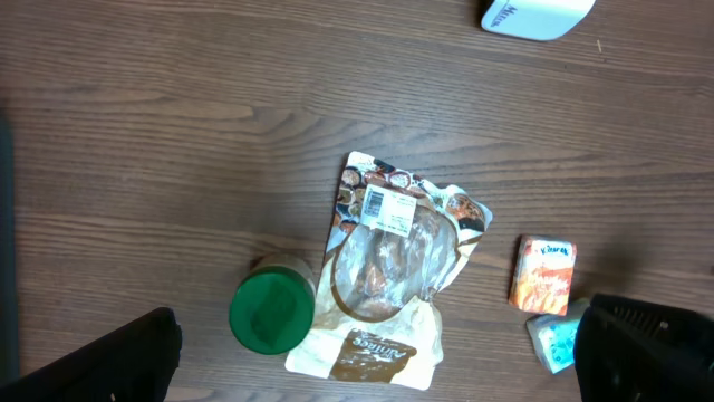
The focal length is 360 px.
Would a person facing the camera need to reach to their right to get the white scanner?

No.

Hit the white scanner from its left side, as seen in the image: would it move toward the picture's middle?

No.

